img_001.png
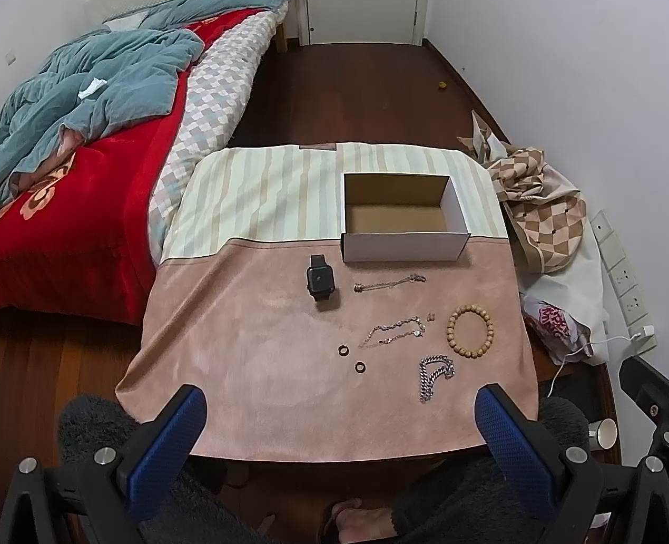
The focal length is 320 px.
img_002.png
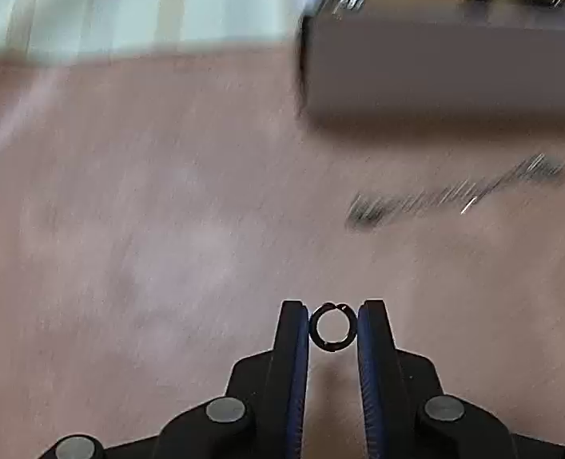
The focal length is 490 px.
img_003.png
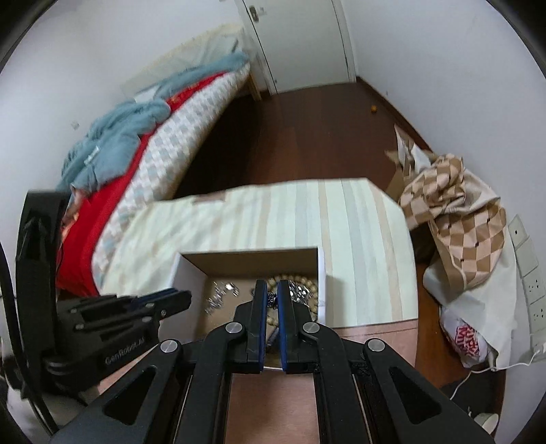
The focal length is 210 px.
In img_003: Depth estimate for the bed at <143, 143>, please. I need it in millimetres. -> 644 millimetres
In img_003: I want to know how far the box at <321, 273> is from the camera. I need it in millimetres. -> 187 millimetres
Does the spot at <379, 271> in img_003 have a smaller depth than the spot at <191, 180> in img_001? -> yes
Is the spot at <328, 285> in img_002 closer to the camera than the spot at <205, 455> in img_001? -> yes
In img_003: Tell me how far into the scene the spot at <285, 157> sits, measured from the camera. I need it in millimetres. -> 1171 millimetres
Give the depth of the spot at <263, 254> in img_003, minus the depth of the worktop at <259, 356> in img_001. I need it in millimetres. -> -182 millimetres
